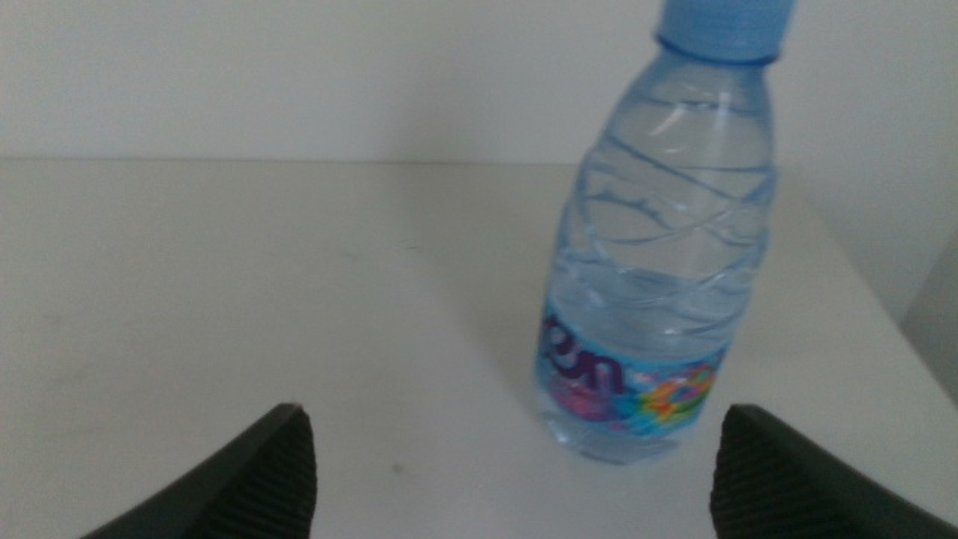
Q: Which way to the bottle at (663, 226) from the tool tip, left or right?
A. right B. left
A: A
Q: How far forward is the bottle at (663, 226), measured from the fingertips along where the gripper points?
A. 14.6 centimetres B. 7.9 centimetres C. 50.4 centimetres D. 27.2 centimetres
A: B
